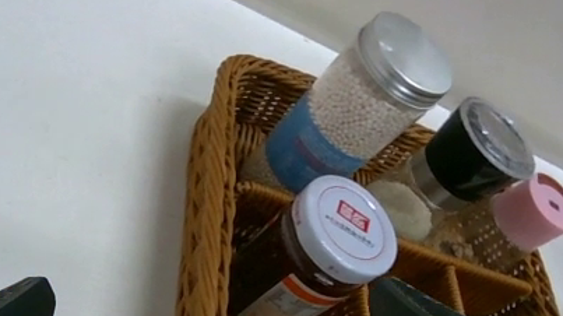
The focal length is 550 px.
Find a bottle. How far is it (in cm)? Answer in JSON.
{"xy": [330, 242], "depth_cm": 27.3}
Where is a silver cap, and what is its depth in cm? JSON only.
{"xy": [408, 65], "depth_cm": 28.8}
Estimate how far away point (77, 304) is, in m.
0.305
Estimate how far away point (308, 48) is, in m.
0.552
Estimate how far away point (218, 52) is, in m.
0.478
